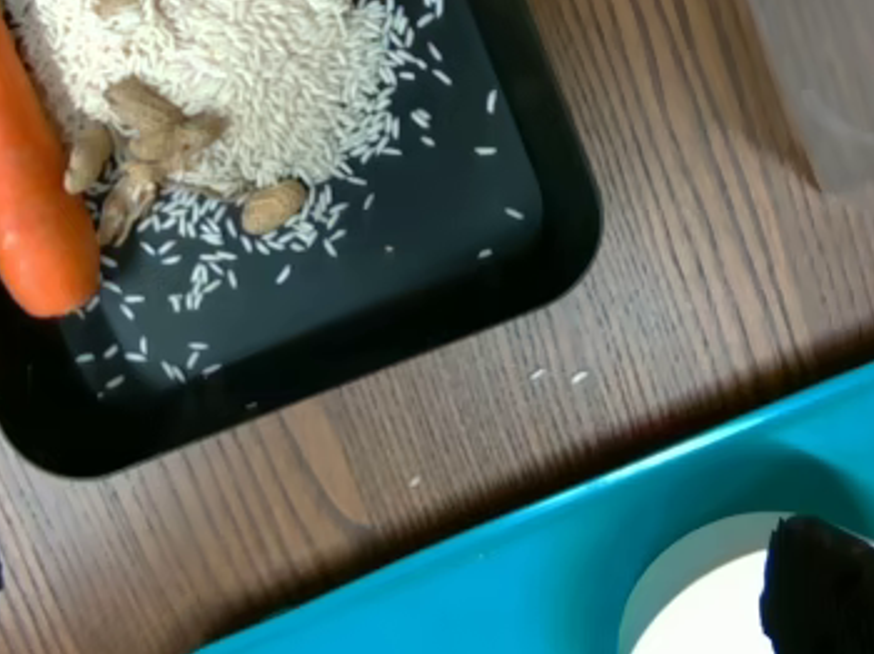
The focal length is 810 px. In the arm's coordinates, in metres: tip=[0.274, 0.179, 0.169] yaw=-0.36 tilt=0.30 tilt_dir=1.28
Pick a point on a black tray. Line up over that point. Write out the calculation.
Black tray: pixel (370, 308)
Where the gripper would land: (389, 281)
Error right in the image ≈ -0.006 m
Error up in the image ≈ -0.010 m
Image right, in the arm's axes = (cos(yaw), sin(yaw)) = (cos(-0.36), sin(-0.36)) = (0.936, -0.352)
Image up, in the arm's axes = (-sin(yaw), cos(yaw)) = (0.352, 0.936)
Move = error right · image right + error up · image up = -0.006 · (0.936, -0.352) + (-0.010) · (0.352, 0.936) = (-0.009, -0.007) m
Goal = tip + move = (0.274, 0.179) + (-0.009, -0.007) = (0.265, 0.172) m
Distance to move = √((-0.009)² + (-0.007)²) = 0.011 m
Lined up to begin with (within 0.02 m)? 0.011 < 0.02, so yes
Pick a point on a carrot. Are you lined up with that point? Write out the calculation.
Carrot: pixel (38, 230)
Where the gripper would land: (389, 281)
Error right in the image ≈ -0.103 m
Error up in the image ≈ 0.018 m
Image right, in the arm's axes = (cos(yaw), sin(yaw)) = (cos(-0.36), sin(-0.36)) = (0.936, -0.352)
Image up, in the arm's axes = (-sin(yaw), cos(yaw)) = (0.352, 0.936)
Move = error right · image right + error up · image up = -0.103 · (0.936, -0.352) + 0.018 · (0.352, 0.936) = (-0.090, 0.053) m
Goal = tip + move = (0.274, 0.179) + (-0.090, 0.053) = (0.184, 0.232) m
Distance to move = √((-0.090)² + 0.053²) = 0.104 m
Lined up (within 0.02 m)? 0.104 ≥ 0.02, so no
